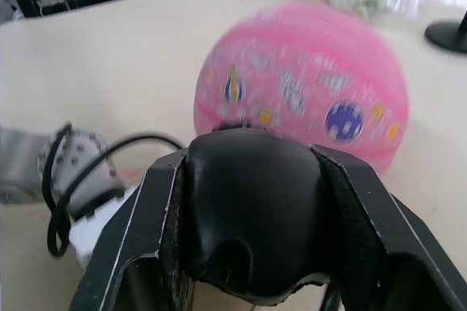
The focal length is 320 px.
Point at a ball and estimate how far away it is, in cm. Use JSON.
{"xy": [304, 72], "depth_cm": 21.3}
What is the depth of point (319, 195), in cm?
7.2
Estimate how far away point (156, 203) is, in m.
0.065
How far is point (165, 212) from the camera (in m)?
0.063
